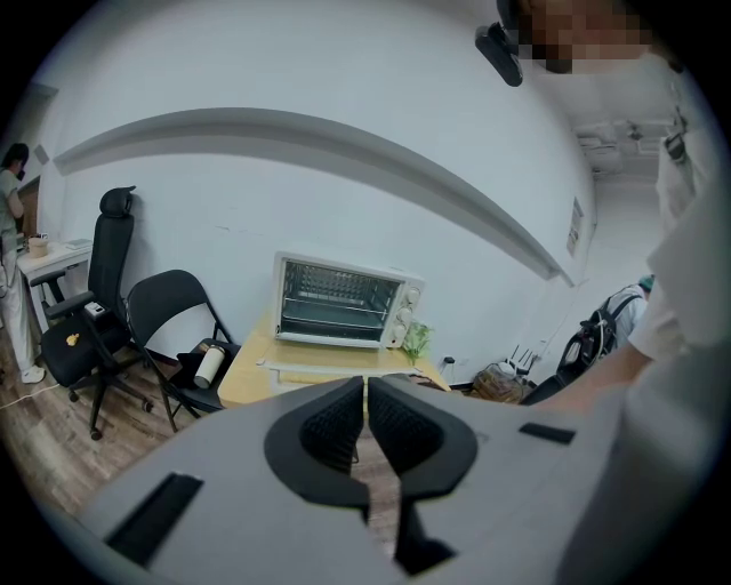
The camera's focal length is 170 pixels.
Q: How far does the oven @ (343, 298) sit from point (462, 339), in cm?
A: I'd say 107.6 centimeters.
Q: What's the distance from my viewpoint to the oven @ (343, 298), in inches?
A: Close to 27.6 inches.
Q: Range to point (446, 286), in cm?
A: It's roughly 102.7 centimeters from the lens.
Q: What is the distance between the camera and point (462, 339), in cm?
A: 124.8 centimeters from the camera.
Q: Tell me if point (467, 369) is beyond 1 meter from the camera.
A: yes
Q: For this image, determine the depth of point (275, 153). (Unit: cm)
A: About 59.6 centimeters.
